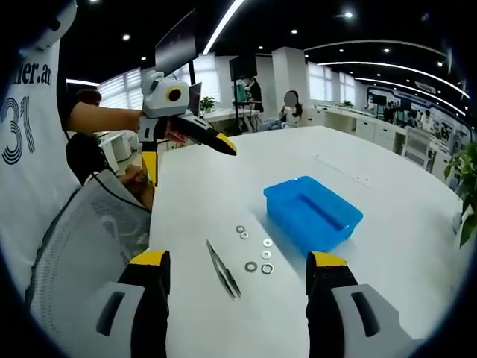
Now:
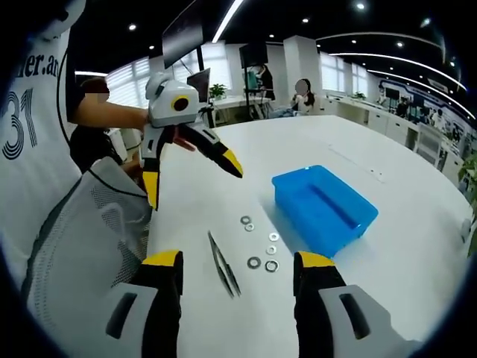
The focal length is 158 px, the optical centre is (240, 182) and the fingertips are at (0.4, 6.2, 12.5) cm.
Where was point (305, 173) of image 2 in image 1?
[294, 184]
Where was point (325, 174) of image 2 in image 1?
[312, 183]
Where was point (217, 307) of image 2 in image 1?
[219, 309]
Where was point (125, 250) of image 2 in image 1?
[125, 258]
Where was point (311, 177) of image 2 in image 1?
[299, 187]
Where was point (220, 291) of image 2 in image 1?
[221, 293]
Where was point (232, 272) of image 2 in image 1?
[232, 276]
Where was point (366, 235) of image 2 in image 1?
[353, 236]
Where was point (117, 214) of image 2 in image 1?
[115, 224]
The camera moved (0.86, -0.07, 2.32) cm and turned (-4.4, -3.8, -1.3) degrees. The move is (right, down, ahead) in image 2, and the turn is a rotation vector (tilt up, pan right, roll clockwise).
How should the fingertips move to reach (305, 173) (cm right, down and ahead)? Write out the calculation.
Match in image 1: (294, 184)
Lens distortion: small
Corrected for the turn = (294, 184) rotated by (4.4, 3.8, 1.3) degrees = (306, 173)
Shift in x = 306 - 305 = 1 px, too small to triangulate
Estimated depth: about 29.7 cm
Right of the camera: about 13.0 cm
Down from the camera: about -1.8 cm
Offset = (right, down, depth) - fingertips = (13.0, -1.8, 29.7) - (0.4, 6.2, 12.5) = (12.6, -8.0, 17.2) cm
Would closing now pinch that exact spot? no
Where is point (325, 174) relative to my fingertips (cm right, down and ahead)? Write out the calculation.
Match in image 1: (312, 183)
Lens distortion: small
Corrected for the turn = (312, 183) rotated by (4.4, 3.8, 1.3) degrees = (325, 172)
Shift in y = 172 - 174 = -2 px, too small to triangulate
Estimated depth: about 28.7 cm
Right of the camera: about 17.2 cm
Down from the camera: about -1.7 cm
Offset = (right, down, depth) - fingertips = (17.2, -1.7, 28.7) - (0.4, 6.2, 12.5) = (16.8, -7.9, 16.2) cm
Would closing now pinch that exact spot? no
